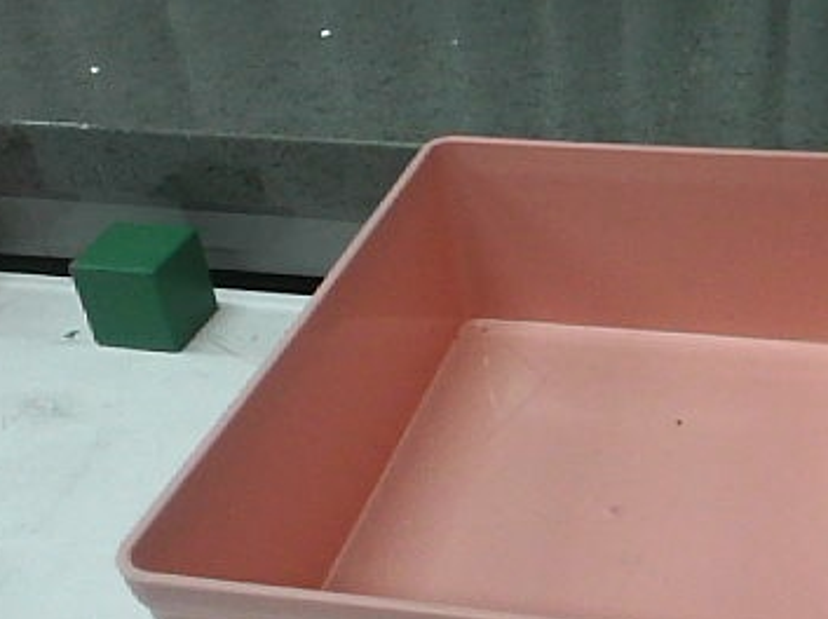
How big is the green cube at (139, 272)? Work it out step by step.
Actual size ≈ 7.1 cm
Opposite edges: (126, 223), (161, 350)
Size in pixels = √((161 - 126)² + (350 - 223)²) = 132 px
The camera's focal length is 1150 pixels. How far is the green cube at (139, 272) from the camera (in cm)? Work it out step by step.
Distance = focal length · actual size / size in pixels = 1150 · 7.1 / 132 = 61.9 cm
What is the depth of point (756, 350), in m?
0.595
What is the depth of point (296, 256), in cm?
65.5
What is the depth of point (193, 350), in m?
0.620
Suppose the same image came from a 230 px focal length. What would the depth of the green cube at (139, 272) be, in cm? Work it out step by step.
Distance = focal length · actual size / size in pixels = 230 · 7.1 / 132 = 12.4 cm
